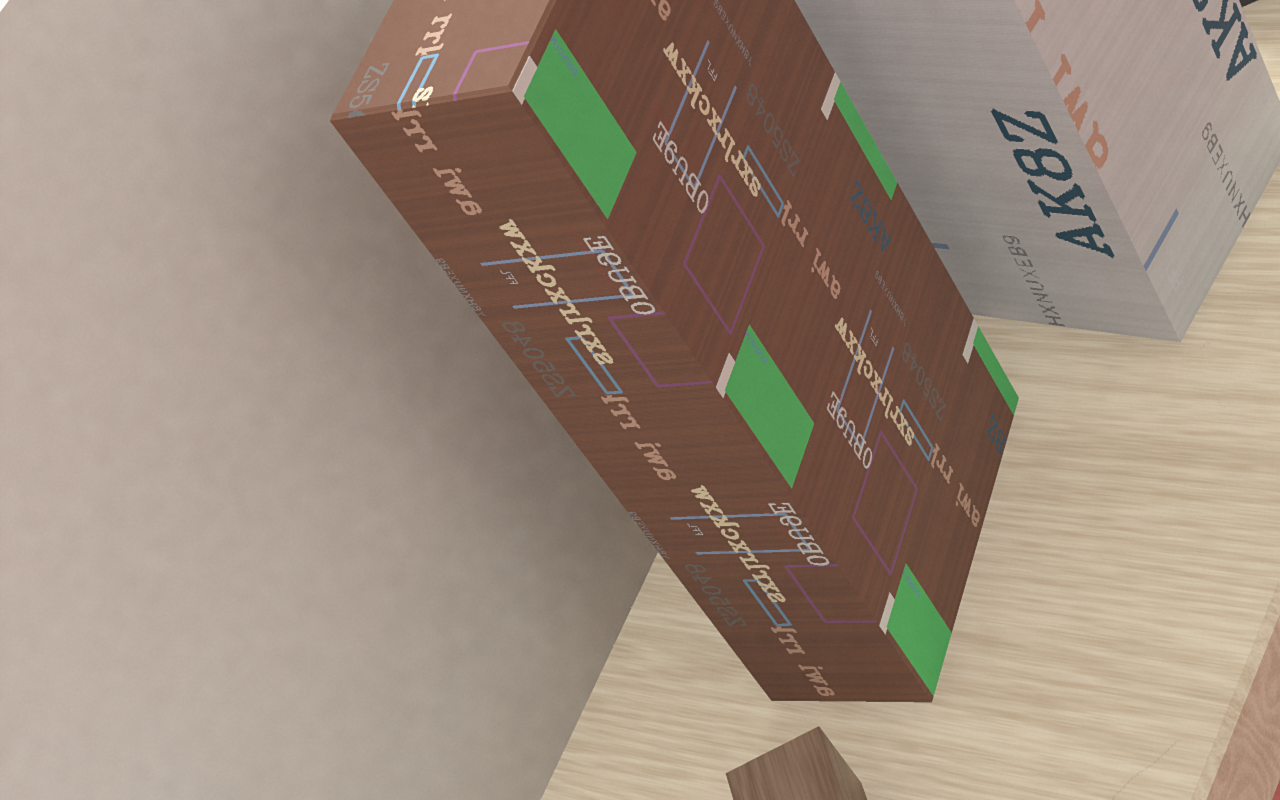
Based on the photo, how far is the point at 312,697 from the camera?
1.602 ft

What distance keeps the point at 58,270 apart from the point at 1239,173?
27.4 cm

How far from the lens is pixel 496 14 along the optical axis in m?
0.414

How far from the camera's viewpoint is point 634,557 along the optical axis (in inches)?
22.65

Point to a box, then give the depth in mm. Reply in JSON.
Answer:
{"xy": [709, 308], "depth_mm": 445}

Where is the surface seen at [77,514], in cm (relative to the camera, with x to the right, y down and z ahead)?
(-10.3, 2.1, 43.9)

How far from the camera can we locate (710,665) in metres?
0.550

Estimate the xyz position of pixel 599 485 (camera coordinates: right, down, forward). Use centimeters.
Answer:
(-0.9, 2.0, 56.4)

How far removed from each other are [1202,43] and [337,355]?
8.05 inches

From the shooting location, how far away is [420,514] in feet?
1.685

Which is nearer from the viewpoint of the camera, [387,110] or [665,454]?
[387,110]

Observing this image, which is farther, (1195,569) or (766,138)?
(1195,569)

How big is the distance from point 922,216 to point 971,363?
42 mm

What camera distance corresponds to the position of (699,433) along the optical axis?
0.459 metres

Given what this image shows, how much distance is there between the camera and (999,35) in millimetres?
491

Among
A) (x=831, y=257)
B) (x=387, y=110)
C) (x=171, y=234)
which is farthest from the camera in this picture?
(x=831, y=257)

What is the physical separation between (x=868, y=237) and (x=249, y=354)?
13.0cm

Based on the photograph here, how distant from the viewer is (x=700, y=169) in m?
0.446
